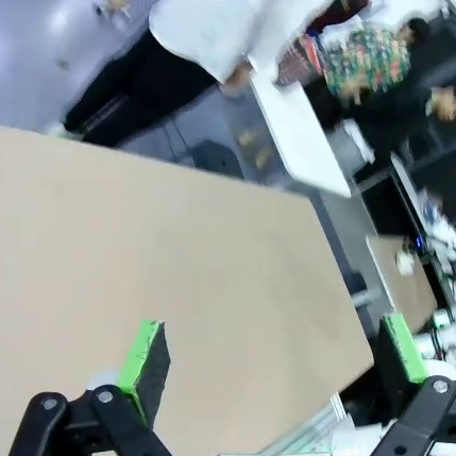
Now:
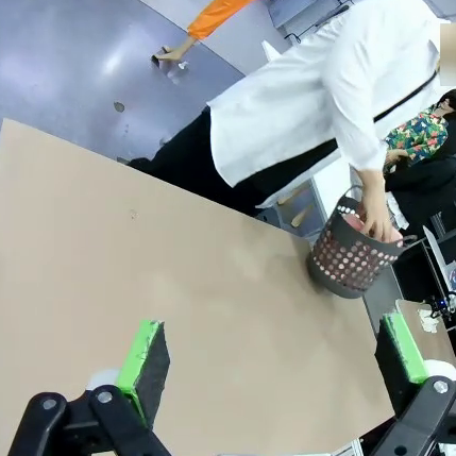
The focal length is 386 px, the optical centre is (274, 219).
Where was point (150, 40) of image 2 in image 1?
out of view
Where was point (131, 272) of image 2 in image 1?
[63, 255]
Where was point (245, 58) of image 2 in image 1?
out of view
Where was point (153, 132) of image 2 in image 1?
hidden
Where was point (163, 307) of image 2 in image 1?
[102, 288]
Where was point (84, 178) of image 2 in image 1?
[3, 158]
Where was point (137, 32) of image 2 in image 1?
out of view
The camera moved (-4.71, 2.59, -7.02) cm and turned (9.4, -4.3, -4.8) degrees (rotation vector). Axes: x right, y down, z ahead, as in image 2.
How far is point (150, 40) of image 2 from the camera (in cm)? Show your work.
Same point in image 1: out of view, so can't triangulate
Estimated depth ≈ 270.9 cm
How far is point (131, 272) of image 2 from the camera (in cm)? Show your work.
Same point in image 1: (63, 255)
Lens distortion: too large to triangulate
Estimated depth ≈ 57.2 cm
